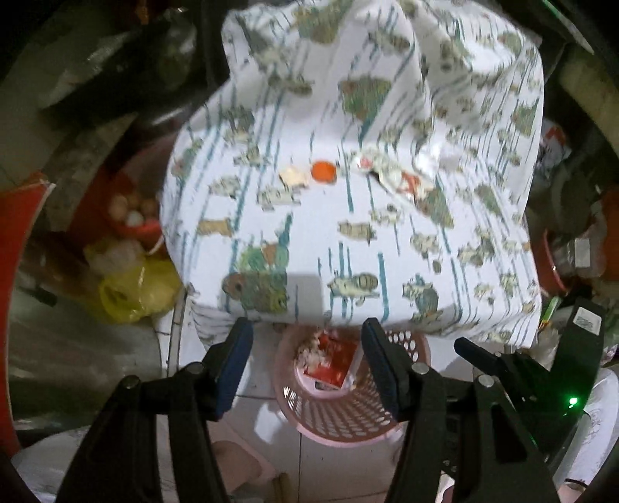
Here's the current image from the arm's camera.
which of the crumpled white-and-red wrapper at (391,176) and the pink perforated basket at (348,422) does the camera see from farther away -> The pink perforated basket.
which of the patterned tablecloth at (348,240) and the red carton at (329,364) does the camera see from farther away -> The red carton.
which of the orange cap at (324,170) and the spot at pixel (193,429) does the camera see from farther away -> The orange cap at (324,170).
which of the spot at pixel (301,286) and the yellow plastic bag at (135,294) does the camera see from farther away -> The yellow plastic bag at (135,294).
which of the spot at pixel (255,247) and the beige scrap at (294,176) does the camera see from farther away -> The beige scrap at (294,176).
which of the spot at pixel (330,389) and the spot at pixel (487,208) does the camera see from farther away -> The spot at pixel (330,389).
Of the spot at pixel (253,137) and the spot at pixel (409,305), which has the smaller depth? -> The spot at pixel (409,305).
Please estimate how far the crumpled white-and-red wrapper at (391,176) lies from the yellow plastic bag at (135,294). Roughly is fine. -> Approx. 0.44 m.
